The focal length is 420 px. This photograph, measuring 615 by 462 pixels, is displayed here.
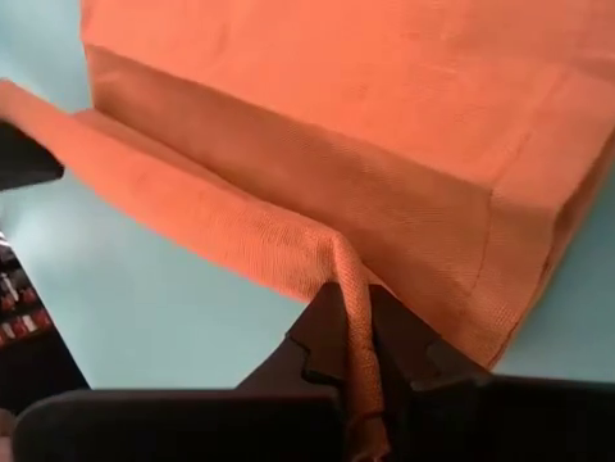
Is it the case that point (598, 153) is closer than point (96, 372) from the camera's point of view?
Yes

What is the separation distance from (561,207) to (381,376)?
2.52 inches

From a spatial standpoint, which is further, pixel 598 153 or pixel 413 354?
pixel 598 153

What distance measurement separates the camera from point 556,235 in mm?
104

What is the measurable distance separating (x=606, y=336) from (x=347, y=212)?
0.08m

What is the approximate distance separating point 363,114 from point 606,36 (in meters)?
0.06

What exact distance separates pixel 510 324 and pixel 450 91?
66 millimetres

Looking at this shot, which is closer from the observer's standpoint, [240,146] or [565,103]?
[565,103]

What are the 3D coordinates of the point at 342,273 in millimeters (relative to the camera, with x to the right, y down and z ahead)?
(9, 11, 108)

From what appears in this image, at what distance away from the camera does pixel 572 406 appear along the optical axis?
0.04 meters

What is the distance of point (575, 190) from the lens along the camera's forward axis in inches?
3.89

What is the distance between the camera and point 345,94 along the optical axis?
0.443 ft

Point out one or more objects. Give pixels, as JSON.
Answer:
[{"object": "narrow folded strip", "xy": [199, 207]}]

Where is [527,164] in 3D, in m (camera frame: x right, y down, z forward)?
(0.055, -0.016, 0.105)

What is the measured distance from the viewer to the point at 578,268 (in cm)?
10.6

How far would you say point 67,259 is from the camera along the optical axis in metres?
0.36

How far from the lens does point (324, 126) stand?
5.54 inches

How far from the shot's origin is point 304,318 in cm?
8.4
